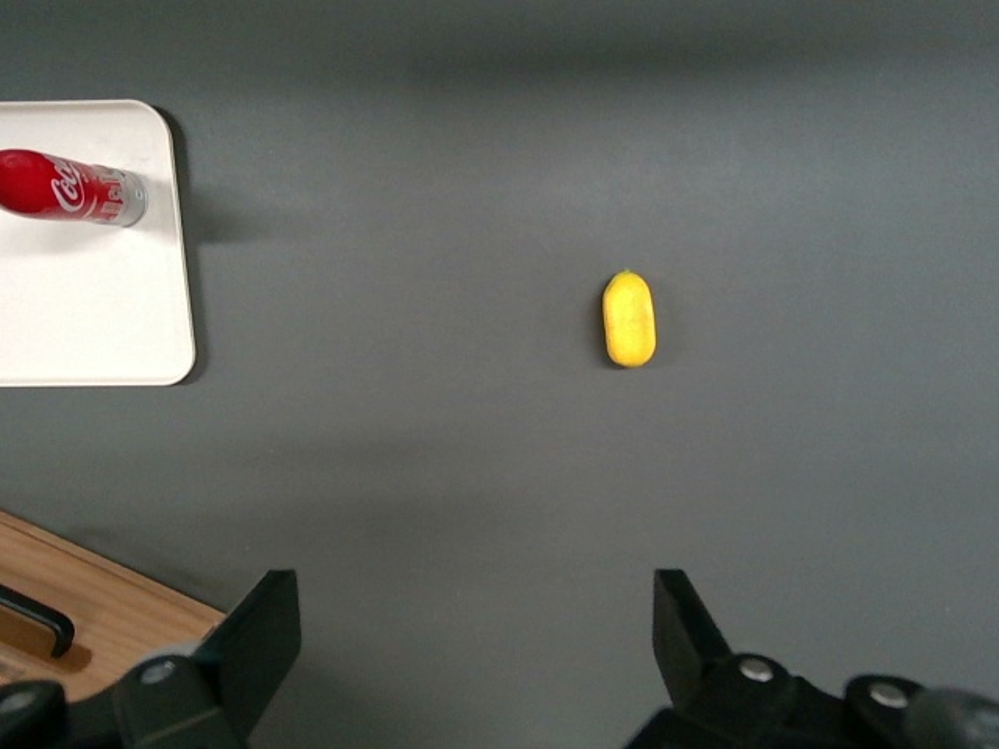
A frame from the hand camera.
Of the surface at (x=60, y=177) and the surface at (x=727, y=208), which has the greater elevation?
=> the surface at (x=60, y=177)
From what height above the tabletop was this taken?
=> around 57.8 cm
